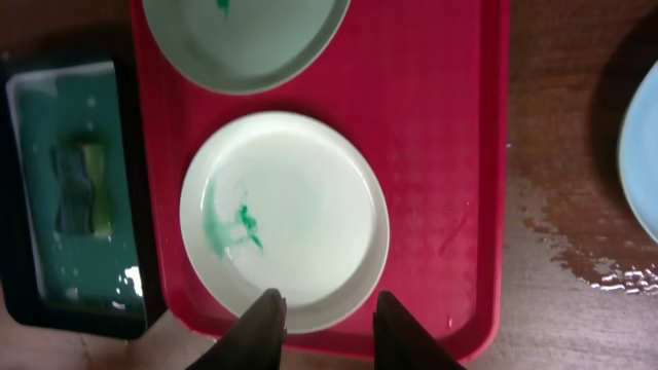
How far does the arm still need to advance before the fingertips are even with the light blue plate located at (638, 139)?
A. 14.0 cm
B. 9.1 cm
A

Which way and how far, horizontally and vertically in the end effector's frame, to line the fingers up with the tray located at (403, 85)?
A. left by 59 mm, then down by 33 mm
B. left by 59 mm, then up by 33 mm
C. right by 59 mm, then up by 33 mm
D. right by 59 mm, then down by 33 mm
C

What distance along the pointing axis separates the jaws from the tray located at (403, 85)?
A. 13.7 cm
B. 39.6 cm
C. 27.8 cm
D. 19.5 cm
D

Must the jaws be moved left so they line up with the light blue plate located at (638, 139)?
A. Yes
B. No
B

